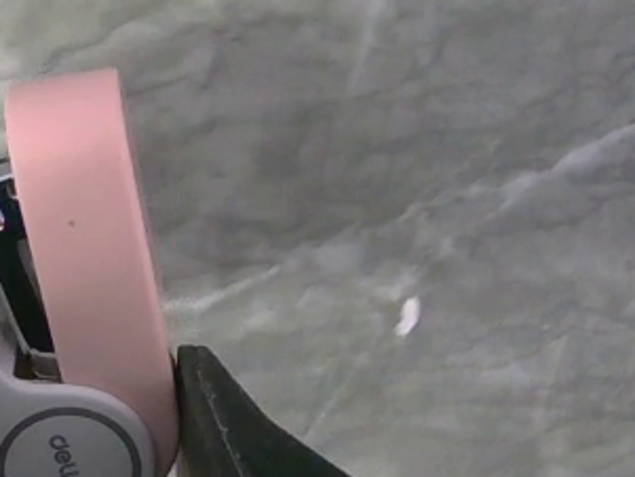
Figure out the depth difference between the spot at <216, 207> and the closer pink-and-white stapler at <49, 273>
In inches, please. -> Around 2.4 inches deeper.
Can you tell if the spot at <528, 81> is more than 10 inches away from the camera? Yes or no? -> no
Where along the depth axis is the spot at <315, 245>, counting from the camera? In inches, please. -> 7.2 inches, roughly.
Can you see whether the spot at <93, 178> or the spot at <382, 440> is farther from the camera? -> The spot at <382, 440> is further away.
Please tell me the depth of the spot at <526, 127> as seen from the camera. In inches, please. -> I'd estimate 7.1 inches.
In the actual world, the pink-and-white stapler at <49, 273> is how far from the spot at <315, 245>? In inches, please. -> roughly 3.0 inches
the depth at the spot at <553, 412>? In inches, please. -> That's 8.0 inches.
